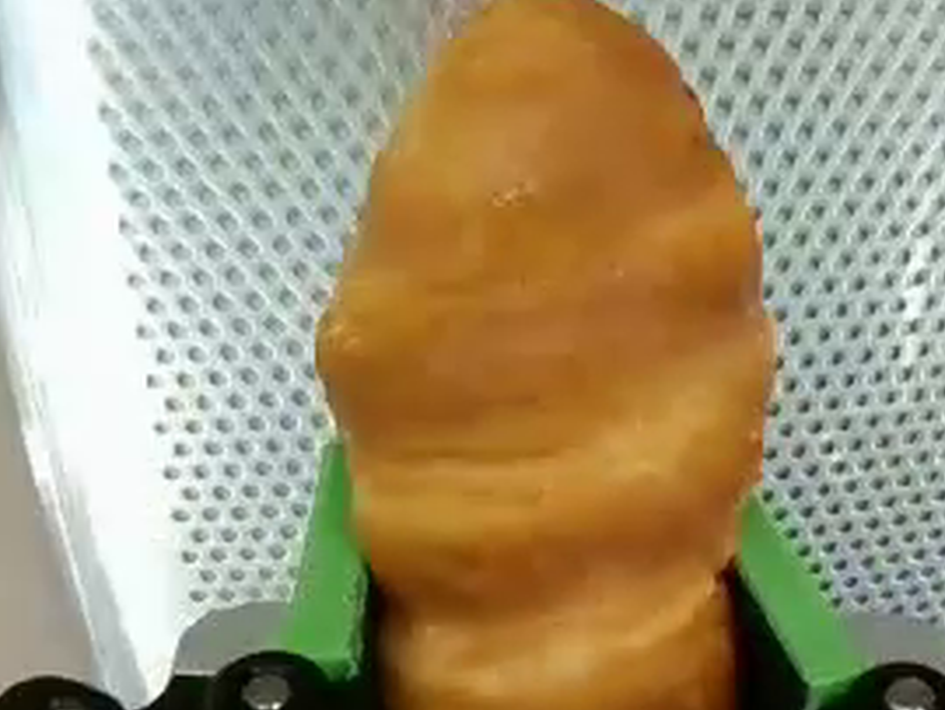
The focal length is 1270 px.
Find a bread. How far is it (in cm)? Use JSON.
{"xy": [544, 351], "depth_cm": 11.1}
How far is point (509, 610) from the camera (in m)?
0.111
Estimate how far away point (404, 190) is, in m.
0.116
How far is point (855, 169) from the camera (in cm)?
30.1
